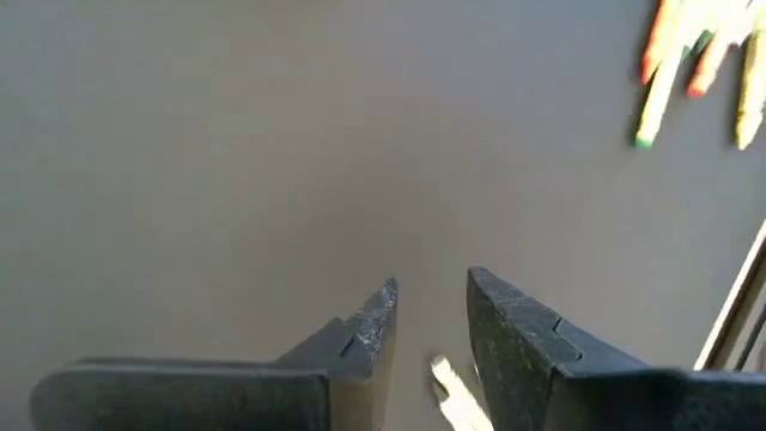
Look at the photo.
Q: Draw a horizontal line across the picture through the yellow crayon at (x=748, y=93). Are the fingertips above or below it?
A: below
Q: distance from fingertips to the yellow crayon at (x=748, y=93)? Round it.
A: 25 centimeters
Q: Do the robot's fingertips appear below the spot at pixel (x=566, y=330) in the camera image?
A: no
